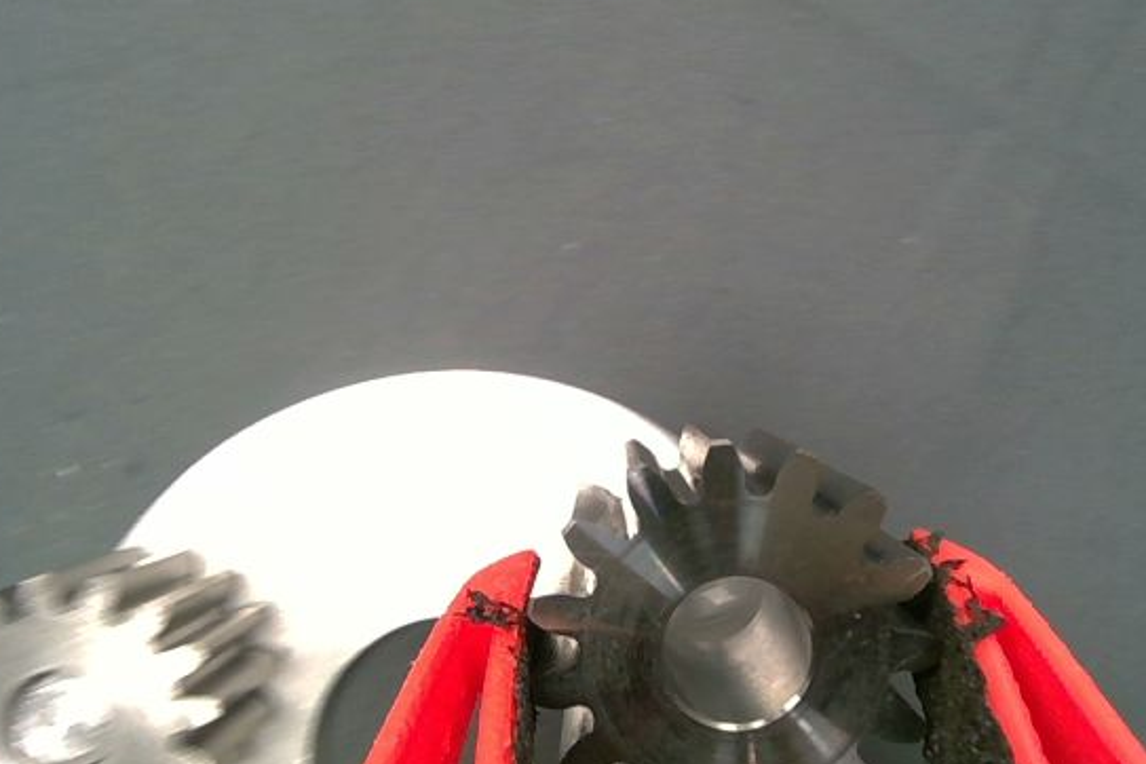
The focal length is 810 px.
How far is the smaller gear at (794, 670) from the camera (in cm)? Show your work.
Real span ~ 3.7 cm
Opposite edges: (593, 588), (919, 721)
Span in pixels = sqrt((919 - 593)**2 + (721 - 588)**2) = 352 px
Depth = focal length * real span / span in pixels = 810 * 3.7 / 352 = 8.5 cm
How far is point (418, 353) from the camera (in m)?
0.157
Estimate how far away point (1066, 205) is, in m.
0.173
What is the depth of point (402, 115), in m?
0.158
